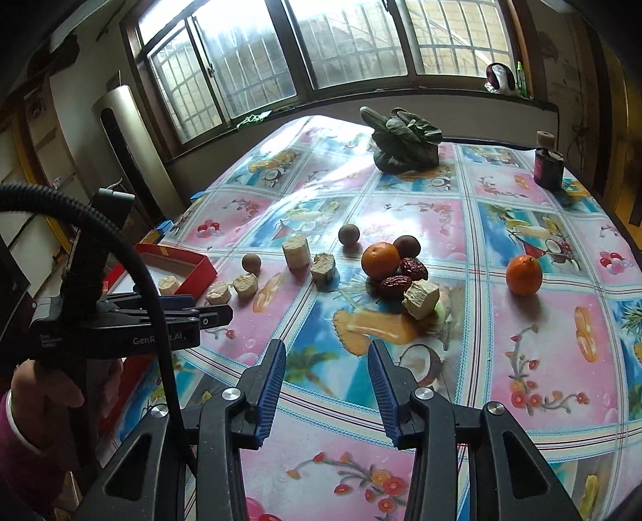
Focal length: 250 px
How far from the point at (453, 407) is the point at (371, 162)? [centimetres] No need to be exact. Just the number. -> 46
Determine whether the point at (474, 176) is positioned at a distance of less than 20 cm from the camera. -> nope
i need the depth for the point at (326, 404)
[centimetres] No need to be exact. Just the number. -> 15
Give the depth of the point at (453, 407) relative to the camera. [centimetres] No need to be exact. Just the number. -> 7
